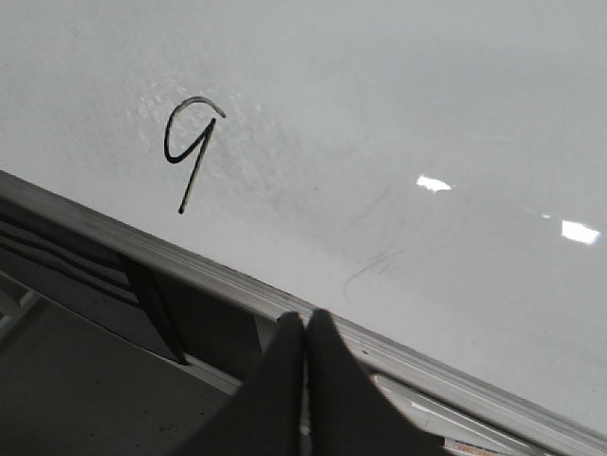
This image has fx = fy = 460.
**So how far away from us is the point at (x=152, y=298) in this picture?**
0.518 meters

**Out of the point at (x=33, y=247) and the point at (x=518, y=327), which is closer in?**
The point at (x=518, y=327)

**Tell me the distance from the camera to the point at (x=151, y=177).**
0.311 meters

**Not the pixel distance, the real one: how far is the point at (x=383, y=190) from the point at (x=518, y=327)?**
0.100 meters

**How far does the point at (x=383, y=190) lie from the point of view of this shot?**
0.259 meters

